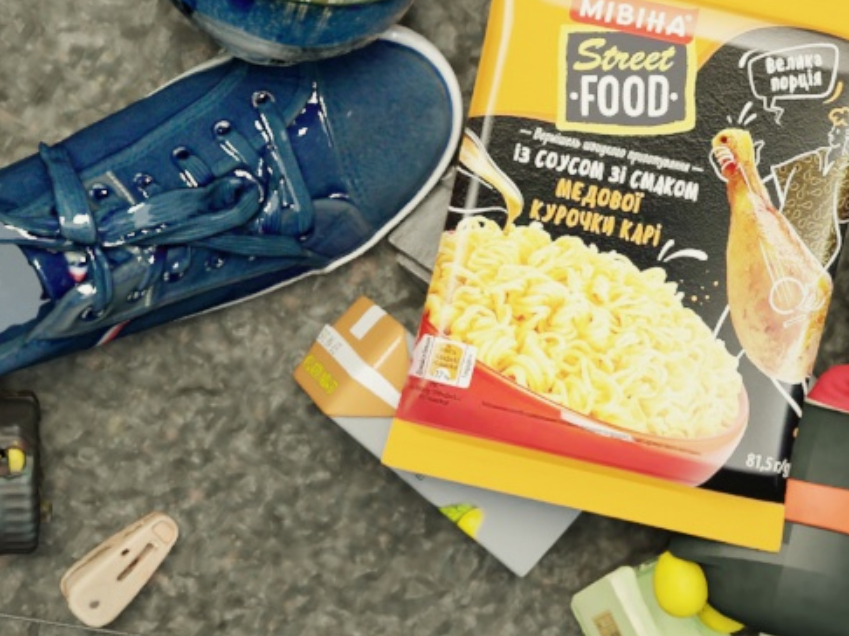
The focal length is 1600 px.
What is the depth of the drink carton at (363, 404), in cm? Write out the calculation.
Edges: (322, 327), (548, 552)
True size ≈ 14.0 cm
Size in the image = sqrt((548 - 322)^2 + (552 - 327)^2) = 319 px
Distance from the camera = focal length * true size / size in the image = 1600 * 14.0 / 319 = 70.2 cm
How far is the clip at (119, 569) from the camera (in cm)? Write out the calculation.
Edges: (72, 614), (170, 516)
True size ≈ 6.2 cm
Size in the image = sqrt((170 - 72)^2 + (614 - 516)^2) = 139 px
Distance from the camera = focal length * true size / size in the image = 1600 * 6.2 / 139 = 71.4 cm
